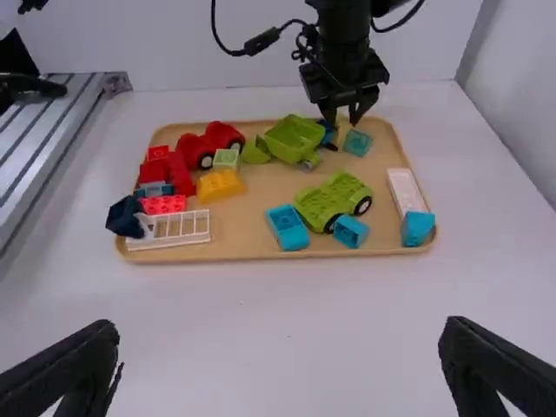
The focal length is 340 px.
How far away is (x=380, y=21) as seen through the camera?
0.574 meters

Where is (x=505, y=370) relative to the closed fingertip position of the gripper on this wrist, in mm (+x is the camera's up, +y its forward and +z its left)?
(3, -26, -45)

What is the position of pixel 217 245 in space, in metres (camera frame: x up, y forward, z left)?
(-0.038, 0.401, 0.072)

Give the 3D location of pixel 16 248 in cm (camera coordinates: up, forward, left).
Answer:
(-4.3, 39.8, 31.1)

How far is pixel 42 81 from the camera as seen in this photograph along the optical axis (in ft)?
1.831

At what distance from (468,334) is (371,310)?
27.7cm

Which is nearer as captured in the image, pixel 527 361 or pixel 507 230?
pixel 527 361

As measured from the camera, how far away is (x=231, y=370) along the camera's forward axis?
31.0 cm

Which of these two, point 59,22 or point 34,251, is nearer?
point 34,251

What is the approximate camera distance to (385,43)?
23.70 inches

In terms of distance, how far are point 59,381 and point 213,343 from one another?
27.2 cm

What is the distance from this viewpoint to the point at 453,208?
43.5 cm

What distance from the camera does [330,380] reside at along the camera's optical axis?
0.990 feet

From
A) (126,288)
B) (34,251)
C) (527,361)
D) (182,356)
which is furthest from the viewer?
(34,251)

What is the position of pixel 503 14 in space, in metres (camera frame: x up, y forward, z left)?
(0.323, 0.549, -0.365)

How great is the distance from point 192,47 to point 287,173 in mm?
312

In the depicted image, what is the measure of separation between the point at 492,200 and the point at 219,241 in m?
0.357

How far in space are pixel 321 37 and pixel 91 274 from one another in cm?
37.3

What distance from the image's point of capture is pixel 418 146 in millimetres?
522

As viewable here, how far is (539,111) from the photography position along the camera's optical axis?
482 mm

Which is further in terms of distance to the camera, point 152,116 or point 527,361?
point 152,116

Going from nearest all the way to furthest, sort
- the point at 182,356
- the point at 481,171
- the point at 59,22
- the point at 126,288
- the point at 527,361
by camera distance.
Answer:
1. the point at 527,361
2. the point at 182,356
3. the point at 126,288
4. the point at 481,171
5. the point at 59,22

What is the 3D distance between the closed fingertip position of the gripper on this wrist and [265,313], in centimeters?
26.1

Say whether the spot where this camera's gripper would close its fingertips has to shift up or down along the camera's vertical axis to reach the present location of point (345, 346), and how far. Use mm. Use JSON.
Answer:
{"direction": "down", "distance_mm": 92}

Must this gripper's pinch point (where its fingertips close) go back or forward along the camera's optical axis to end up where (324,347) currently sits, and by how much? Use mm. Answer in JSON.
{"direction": "forward", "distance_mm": 228}

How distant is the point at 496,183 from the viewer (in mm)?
465

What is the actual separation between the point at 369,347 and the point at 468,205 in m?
0.241
